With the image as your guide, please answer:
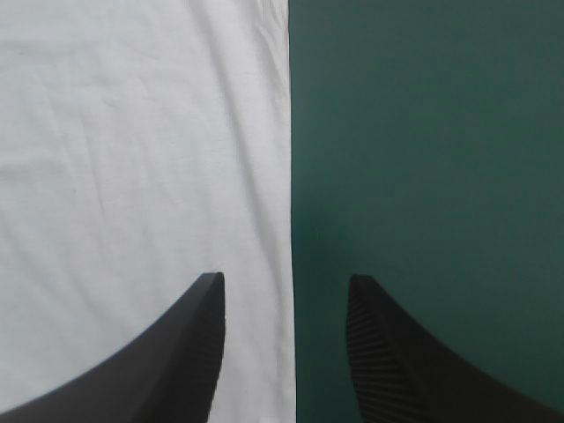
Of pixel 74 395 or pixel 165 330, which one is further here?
pixel 165 330

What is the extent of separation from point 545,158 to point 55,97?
13.26 inches

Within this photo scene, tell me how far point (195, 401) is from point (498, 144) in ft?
0.902

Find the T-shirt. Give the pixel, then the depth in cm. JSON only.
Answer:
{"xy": [133, 159], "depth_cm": 30.1}

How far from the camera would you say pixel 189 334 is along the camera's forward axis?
86 millimetres

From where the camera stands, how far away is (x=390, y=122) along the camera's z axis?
0.983 ft

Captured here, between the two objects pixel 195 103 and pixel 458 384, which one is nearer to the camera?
pixel 458 384

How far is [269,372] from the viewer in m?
0.284

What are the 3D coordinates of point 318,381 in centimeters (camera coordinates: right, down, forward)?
(2.5, 12.4, 28.7)

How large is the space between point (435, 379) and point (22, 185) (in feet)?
1.004

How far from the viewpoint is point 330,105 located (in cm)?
30.2

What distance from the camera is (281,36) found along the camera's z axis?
306 millimetres

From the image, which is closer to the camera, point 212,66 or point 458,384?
point 458,384

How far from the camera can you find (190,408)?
0.086 m

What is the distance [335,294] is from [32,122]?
239mm

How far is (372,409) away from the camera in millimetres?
96

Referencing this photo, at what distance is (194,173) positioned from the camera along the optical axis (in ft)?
0.980

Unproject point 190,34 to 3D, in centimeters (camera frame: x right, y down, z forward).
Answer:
(-6.3, -11.0, 30.7)
